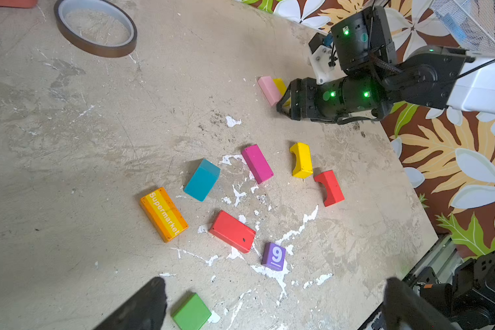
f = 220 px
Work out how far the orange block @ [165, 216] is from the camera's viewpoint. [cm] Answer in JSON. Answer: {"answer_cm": 26.2}
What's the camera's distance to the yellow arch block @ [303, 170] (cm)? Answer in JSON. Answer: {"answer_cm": 40.3}
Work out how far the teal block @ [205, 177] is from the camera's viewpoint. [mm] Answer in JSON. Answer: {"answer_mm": 301}
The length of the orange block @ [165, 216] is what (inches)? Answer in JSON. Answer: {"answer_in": 2.2}
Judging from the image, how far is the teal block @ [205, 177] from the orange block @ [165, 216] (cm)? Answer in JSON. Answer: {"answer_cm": 6.7}
